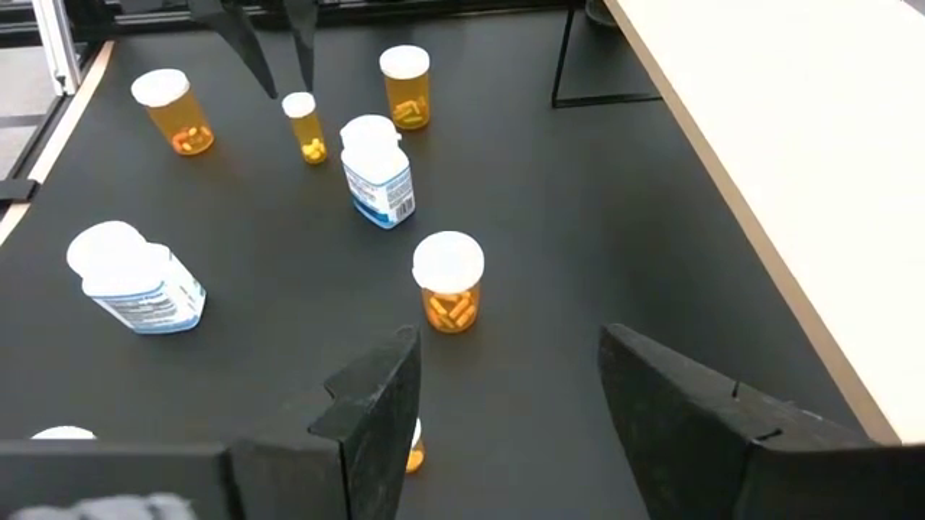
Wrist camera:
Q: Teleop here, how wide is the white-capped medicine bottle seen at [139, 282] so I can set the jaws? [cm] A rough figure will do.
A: About 6 cm.
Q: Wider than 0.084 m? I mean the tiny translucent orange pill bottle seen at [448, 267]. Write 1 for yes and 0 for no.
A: 0
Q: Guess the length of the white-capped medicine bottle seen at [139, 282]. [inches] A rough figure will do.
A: Around 4 in long.
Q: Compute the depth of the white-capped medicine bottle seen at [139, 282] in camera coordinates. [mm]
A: 296 mm or so.
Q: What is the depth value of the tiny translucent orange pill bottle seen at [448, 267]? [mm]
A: The tiny translucent orange pill bottle seen at [448, 267] sits about 293 mm away.
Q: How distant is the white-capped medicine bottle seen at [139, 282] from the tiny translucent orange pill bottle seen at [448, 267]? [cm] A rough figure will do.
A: Somewhere around 20 cm.
